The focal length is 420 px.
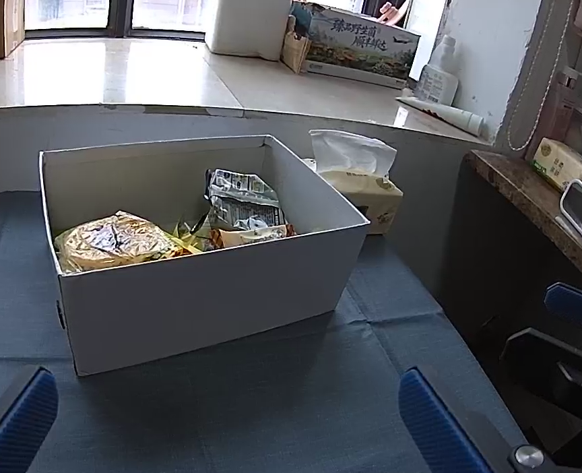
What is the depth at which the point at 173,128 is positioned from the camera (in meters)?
0.543

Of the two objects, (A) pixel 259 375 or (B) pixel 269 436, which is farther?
(A) pixel 259 375

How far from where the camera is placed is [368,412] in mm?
360

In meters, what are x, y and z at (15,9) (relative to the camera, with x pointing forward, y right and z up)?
(0.641, -0.567, 0.501)

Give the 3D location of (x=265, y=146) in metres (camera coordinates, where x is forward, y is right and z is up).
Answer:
(0.527, -0.032, 0.116)

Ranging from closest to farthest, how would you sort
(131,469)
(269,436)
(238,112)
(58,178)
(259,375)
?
(131,469) → (269,436) → (259,375) → (58,178) → (238,112)

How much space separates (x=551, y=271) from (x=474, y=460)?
1360mm

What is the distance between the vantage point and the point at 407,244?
0.874 m

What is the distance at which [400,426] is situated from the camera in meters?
0.354

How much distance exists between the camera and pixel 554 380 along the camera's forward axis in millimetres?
105

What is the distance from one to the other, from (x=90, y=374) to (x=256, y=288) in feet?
0.544

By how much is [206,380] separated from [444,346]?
11.07 inches

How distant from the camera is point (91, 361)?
30.5 cm

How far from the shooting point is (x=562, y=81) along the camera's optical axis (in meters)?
0.706

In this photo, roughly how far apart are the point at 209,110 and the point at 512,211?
79.9 cm

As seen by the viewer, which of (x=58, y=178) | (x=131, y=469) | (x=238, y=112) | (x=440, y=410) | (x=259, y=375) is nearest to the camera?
(x=440, y=410)

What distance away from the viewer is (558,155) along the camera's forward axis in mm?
715

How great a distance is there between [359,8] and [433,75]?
0.409 m

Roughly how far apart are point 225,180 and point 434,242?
62.0 cm

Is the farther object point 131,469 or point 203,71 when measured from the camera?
point 203,71

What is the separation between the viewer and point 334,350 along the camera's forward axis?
41.3 cm

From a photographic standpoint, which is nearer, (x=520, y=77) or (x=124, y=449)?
(x=124, y=449)

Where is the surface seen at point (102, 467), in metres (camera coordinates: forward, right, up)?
(0.252, -0.136, -0.175)
